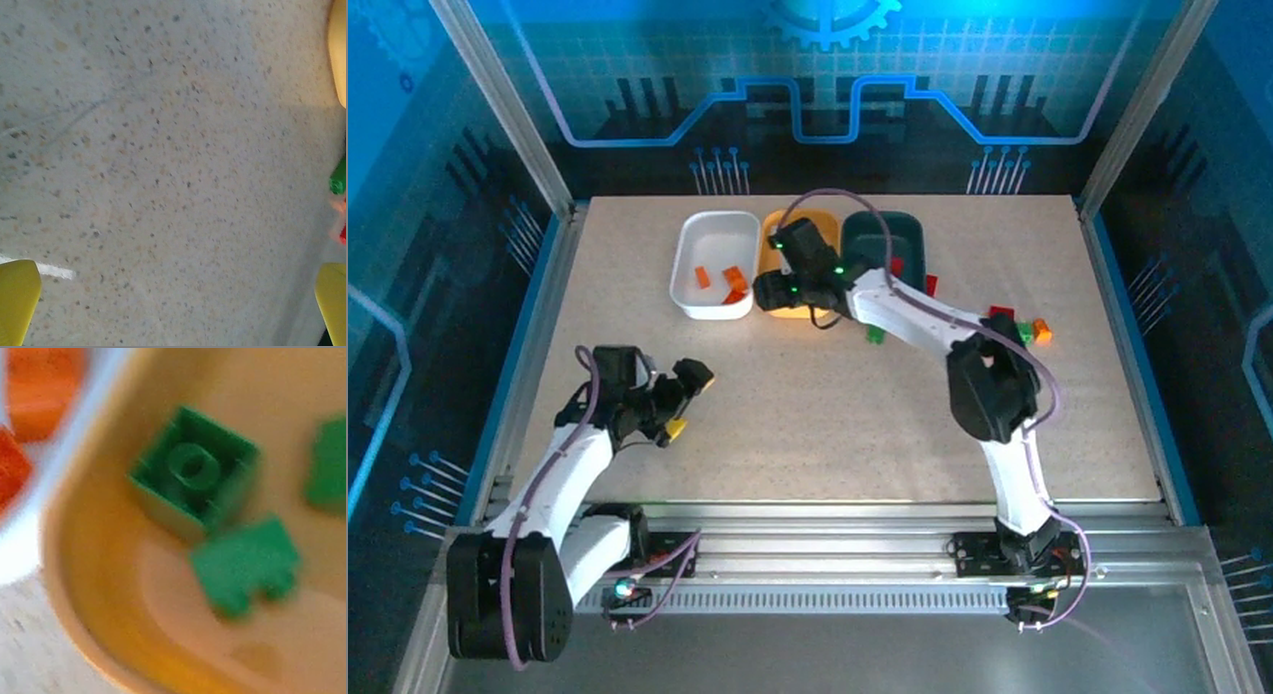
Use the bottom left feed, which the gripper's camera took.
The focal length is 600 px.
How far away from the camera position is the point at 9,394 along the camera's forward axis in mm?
231

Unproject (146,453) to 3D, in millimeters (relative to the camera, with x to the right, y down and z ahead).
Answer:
(-9, -22, 199)

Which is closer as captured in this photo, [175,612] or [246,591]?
[246,591]

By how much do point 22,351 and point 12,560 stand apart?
0.093 metres

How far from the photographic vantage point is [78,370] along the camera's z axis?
23.3cm

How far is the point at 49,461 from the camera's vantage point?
171mm

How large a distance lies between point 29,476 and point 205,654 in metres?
0.091

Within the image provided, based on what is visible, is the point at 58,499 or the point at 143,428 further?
the point at 143,428

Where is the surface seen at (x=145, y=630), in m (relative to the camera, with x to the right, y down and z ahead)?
(-0.010, 0.040, 0.216)

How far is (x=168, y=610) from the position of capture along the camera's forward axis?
8.74 inches

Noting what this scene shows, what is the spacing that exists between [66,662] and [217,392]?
0.393 ft

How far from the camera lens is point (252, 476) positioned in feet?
0.659

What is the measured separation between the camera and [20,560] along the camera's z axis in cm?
20.1

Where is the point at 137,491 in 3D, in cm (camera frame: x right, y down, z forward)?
(-1.2, -1.0, 20.1)

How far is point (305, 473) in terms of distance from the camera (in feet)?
0.761

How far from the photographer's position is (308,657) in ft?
0.705

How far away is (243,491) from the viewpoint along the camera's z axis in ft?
0.678

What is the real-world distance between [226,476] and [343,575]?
0.058 metres

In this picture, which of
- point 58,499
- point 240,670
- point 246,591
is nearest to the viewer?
point 58,499

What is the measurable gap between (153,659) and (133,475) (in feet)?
0.205

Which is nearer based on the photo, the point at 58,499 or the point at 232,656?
the point at 58,499

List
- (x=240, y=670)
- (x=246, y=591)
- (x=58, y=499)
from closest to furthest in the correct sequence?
(x=58, y=499) → (x=246, y=591) → (x=240, y=670)

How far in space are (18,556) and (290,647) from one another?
0.100 m
